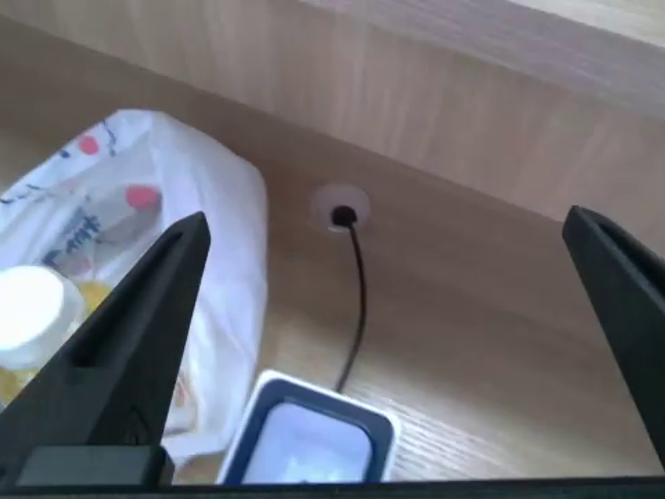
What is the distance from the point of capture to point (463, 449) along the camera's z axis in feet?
1.04

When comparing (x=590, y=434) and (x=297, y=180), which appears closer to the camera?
(x=590, y=434)

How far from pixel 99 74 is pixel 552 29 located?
1.706 feet

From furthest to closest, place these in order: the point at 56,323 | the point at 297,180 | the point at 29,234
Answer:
the point at 297,180 → the point at 29,234 → the point at 56,323

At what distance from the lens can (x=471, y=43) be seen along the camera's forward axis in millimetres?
169

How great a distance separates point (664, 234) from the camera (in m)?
0.38

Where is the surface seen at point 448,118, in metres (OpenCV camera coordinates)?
(0.103, -0.116, 0.399)

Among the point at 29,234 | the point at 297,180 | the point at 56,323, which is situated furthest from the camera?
the point at 297,180

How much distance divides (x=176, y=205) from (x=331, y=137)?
21.0 cm

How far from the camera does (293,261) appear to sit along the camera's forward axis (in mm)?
401

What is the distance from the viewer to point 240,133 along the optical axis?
0.47m

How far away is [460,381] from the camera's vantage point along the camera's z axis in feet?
1.14

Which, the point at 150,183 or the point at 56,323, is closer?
the point at 56,323

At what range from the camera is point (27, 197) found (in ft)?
1.08

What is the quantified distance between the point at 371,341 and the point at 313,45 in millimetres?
261

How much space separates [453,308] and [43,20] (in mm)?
553

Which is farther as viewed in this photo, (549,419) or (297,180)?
(297,180)

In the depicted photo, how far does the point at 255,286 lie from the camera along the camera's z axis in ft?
1.08

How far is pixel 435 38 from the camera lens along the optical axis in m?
0.17

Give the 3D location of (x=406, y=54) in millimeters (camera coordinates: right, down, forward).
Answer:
(61, -160, 368)

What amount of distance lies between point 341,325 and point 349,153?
197mm

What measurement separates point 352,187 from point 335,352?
0.17 m

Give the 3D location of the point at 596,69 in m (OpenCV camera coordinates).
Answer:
(0.093, -0.064, 0.156)
